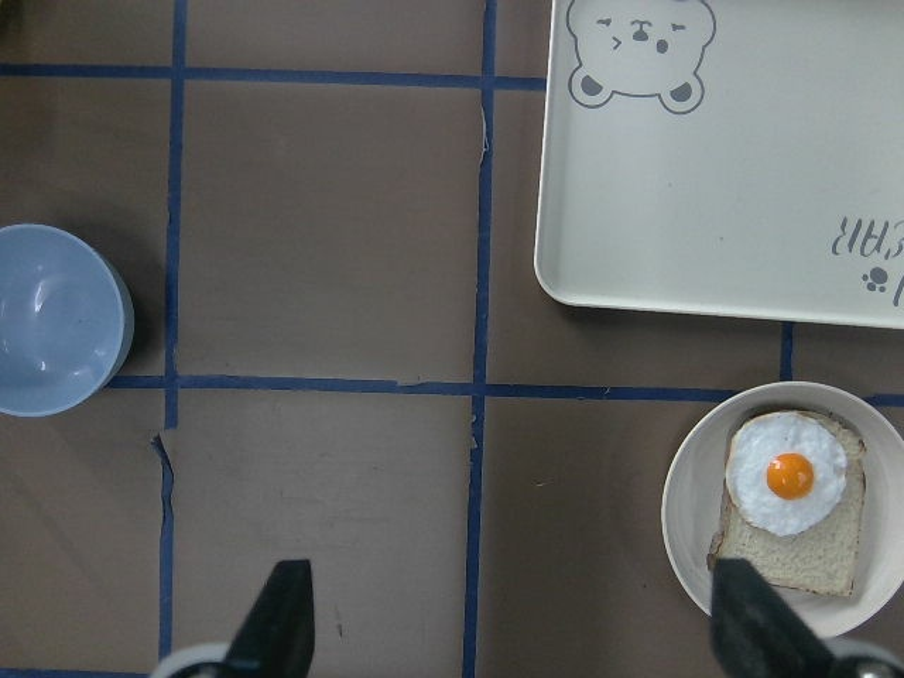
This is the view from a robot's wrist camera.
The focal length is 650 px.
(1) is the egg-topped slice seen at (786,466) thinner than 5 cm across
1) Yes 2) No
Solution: 2
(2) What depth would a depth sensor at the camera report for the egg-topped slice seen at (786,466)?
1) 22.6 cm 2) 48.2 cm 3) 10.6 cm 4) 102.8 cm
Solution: 2
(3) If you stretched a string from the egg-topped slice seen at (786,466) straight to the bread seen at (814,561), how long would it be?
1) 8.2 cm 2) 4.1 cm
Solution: 1
